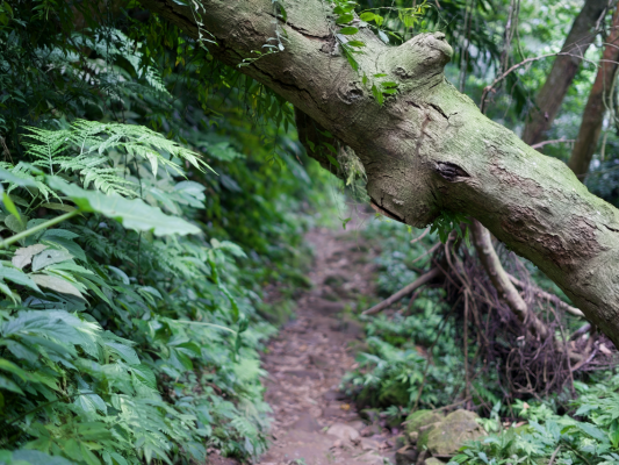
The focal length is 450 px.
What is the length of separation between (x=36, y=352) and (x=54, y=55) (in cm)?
192

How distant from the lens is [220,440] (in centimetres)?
296

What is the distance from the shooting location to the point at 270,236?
7816mm

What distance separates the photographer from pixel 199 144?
15.2 ft

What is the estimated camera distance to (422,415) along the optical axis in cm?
359

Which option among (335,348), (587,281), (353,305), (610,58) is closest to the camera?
(587,281)

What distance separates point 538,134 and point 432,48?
3354mm

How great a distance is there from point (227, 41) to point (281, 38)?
0.26 meters

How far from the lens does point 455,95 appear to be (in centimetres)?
204

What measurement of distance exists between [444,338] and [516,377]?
110 centimetres

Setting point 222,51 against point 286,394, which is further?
point 286,394

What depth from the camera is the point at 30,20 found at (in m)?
2.31

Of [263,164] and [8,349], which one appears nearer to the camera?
[8,349]

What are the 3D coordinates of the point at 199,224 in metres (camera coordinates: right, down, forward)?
(-1.25, -0.09, 5.12)

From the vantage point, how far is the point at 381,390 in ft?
13.6

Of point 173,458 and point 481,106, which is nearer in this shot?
point 173,458

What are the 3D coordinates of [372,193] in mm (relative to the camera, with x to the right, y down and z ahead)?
(295, -183, 2127)

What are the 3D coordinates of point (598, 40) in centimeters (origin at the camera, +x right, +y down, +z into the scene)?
(283, -188, 443)

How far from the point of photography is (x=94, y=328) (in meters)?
1.72

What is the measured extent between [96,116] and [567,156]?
5.73 meters

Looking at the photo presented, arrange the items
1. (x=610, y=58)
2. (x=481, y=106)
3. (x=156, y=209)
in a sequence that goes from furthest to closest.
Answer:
1. (x=610, y=58)
2. (x=481, y=106)
3. (x=156, y=209)

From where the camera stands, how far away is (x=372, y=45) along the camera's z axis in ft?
6.79

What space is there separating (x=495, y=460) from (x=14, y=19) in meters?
3.44
